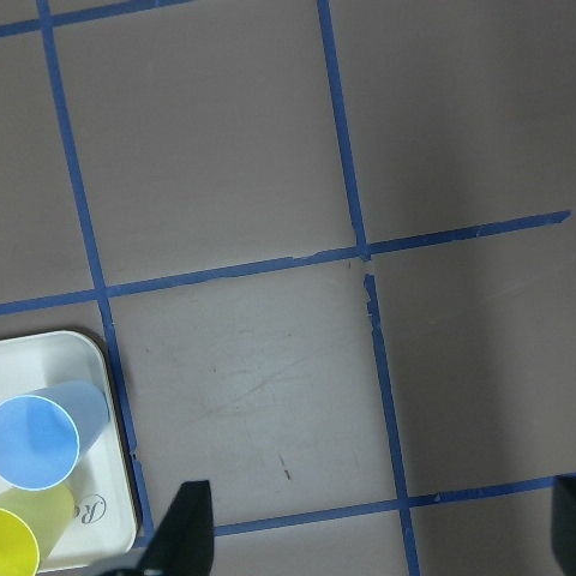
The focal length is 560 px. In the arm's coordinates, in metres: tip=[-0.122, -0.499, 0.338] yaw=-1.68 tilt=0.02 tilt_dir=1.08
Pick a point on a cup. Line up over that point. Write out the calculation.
Cup: at (40, 431)
Going straight down, the gripper lands at: (357, 316)
Gap right in the picture ≈ -0.267 m
Gap up in the picture ≈ -0.090 m
Picture right, in the arm's axes = (cos(yaw), sin(yaw)) = (cos(-1.68), sin(-1.68)) = (-0.109, -0.994)
Picture up, in the arm's axes = (-sin(yaw), cos(yaw)) = (0.994, -0.109)
Move = gap right × picture right + gap up × picture up = -0.267 × (-0.109, -0.994) + (-0.090) × (0.994, -0.109) = (-0.060, 0.275) m
New position = tip + move = (-0.122, -0.499) + (-0.060, 0.275) = (-0.182, -0.224) m
Length of the move = √((-0.060)² + 0.275²) = 0.281 m
Lined up to begin with (within 0.02 m)? 0.281 ≥ 0.02, so no
